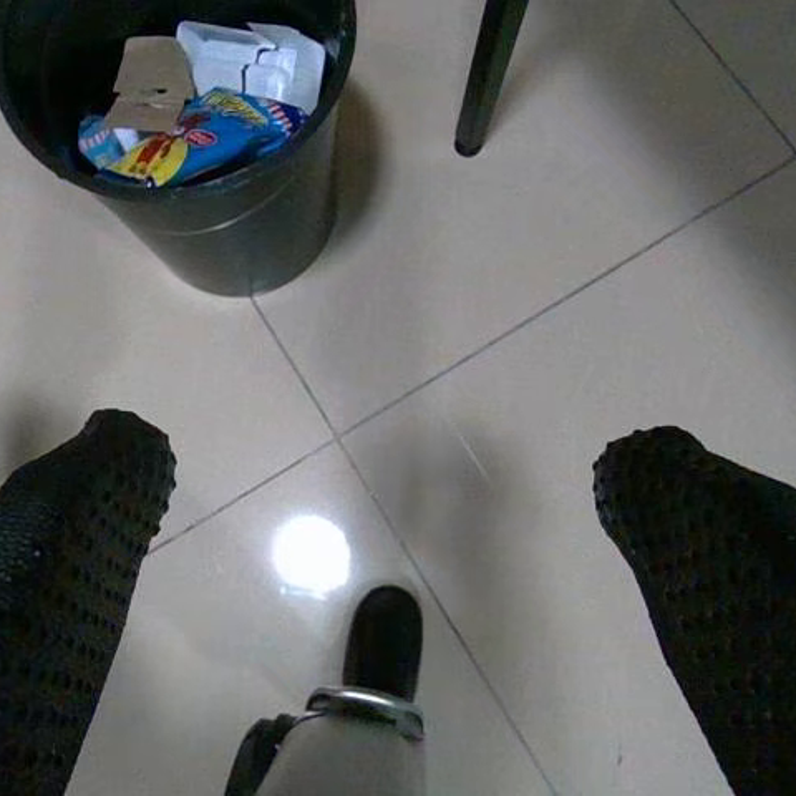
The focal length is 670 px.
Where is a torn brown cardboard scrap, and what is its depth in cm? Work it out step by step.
Location: (148, 75)
Edges: (117, 80), (193, 88)
Apparent span = sqrt((193 - 117)**2 + (88 - 80)**2) = 76 px
Actual span ~ 6.2 cm
Depth = focal length * actual span / apparent span = 670 * 6.2 / 76 = 54.7 cm
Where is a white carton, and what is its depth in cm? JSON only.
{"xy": [247, 55], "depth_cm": 55.4}
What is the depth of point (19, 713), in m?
0.060
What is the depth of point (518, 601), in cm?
63.3
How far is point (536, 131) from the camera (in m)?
0.703
